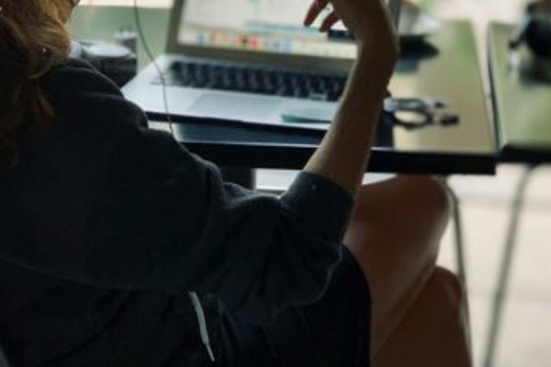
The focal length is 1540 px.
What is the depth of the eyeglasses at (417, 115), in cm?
208.0
